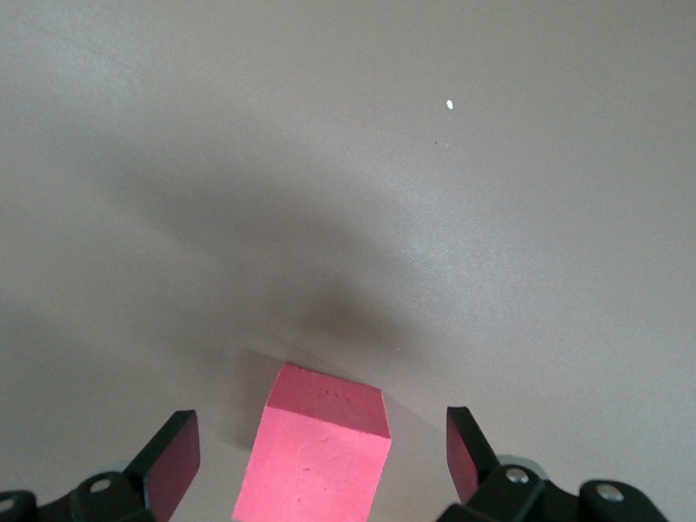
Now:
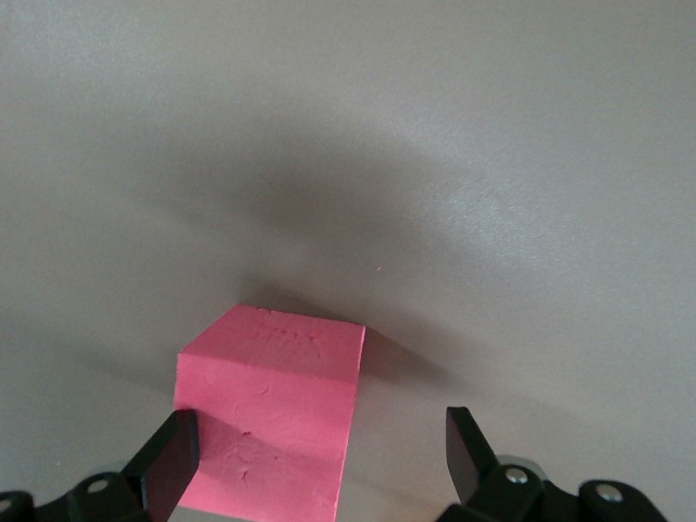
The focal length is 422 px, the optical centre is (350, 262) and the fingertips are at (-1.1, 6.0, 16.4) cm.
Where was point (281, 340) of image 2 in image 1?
[328, 399]
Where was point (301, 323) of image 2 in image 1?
[336, 385]
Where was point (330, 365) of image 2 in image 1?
[369, 423]
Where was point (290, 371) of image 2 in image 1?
[345, 426]
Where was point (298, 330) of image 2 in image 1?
[336, 391]
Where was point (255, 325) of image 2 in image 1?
[305, 385]
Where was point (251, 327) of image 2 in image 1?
[304, 386]
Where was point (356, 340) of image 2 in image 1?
[379, 403]
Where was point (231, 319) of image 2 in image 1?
[286, 377]
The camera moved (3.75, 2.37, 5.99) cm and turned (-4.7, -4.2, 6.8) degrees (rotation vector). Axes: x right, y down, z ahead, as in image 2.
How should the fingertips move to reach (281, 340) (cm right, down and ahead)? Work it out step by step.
Match in image 1: (328, 399)
Lens distortion: small
Without the rotation = (328, 399) rotated by (4.7, 4.2, -6.8) degrees = (373, 362)
Shift in x = 373 − 281 = 92 px
Pixels from centre = 373 − 350 = 23 px
Depth = (focal length × move right − pixels from centre × move ahead) / shift = (422 × 3.75 − 23 × 5.99) / 92 = (1582.5 − 137.77) / 92 = 1444.73 / 92 = 15.7 cm
Right of the camera = (x − centre x) × depth / focal length = (281 − 350) × 15.7 / 422 = -2.6 cm
Down from the camera = (y − centre y) × depth / focal length = (340 − 262) × 15.7 / 422 = 2.9 cm
From the fingertips = (right, down, depth) − fingertips = (-2.6, 2.9, 15.7) − (-1.1, 6.0, 16.4) = (-1.5, -3.1, -0.7) cm
Would closing now pinch that exact spot? no
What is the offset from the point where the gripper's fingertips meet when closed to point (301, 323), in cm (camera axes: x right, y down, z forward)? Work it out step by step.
Match in image 1: (336, 385)
Lens distortion: small
Without the rotation = (336, 385) rotated by (4.7, 4.2, -6.8) degrees = (379, 347)
Shift in x = 379 − 301 = 78 px
Pixels from centre = 379 − 350 = 29 px
Depth = (focal length × move right − pixels from centre × move ahead) / shift = (422 × 3.75 − 29 × 5.99) / 78 = (1582.5 − 173.71) / 78 = 1408.79 / 78 = 18.1 cm
Right of the camera = (x − centre x) × depth / focal length = (301 − 350) × 18.1 / 422 = -2.1 cm
Down from the camera = (y − centre y) × depth / focal length = (323 − 262) × 18.1 / 422 = 2.6 cm
From the fingertips = (right, down, depth) − fingertips = (-2.1, 2.6, 18.1) − (-1.1, 6.0, 16.4) = (-1.0, -3.4, 1.7) cm
Would closing now pinch that exact spot? no
